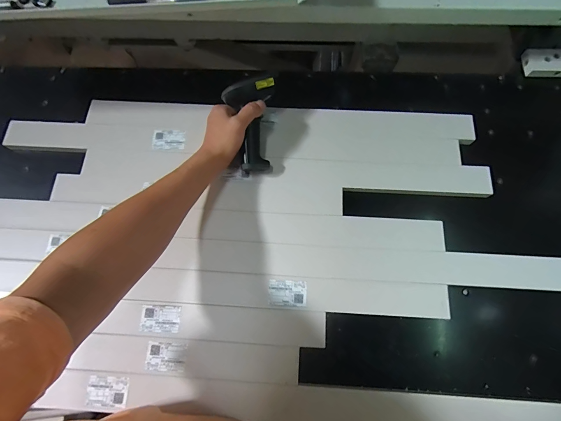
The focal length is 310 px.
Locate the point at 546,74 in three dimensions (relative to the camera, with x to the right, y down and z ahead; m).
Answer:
(0.507, -0.259, 0.582)

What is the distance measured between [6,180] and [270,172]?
0.51m

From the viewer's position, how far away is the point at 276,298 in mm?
466

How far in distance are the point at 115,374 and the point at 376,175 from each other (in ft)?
1.70

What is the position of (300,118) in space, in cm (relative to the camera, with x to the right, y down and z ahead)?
(3.6, -16.5, 54.9)

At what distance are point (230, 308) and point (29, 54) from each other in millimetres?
1387

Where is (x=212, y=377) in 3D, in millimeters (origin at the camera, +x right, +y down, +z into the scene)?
(-97, 237, 435)

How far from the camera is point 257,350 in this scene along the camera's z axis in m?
0.45

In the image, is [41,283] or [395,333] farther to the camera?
[395,333]

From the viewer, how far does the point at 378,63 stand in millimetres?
845

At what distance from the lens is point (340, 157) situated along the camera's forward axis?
1.776ft

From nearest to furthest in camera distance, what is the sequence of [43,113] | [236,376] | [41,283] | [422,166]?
[41,283] < [236,376] < [422,166] < [43,113]

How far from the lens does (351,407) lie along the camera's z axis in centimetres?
41.8

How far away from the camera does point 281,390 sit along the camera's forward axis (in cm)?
43.2

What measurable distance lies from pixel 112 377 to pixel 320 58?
4.262 feet

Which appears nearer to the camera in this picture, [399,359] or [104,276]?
[104,276]

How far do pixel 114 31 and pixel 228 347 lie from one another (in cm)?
88.0

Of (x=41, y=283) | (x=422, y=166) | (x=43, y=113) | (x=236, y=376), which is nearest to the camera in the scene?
(x=41, y=283)

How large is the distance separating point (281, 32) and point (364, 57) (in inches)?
9.70

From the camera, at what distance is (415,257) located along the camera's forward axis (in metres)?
0.48

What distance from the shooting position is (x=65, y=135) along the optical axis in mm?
576

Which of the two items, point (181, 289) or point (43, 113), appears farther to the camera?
point (43, 113)

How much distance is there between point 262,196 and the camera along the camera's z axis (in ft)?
1.67
